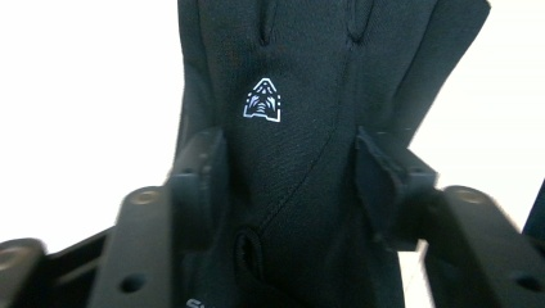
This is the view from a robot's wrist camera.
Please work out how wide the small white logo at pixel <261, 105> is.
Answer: 1.1 centimeters
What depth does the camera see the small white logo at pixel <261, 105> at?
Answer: 9.0 centimeters
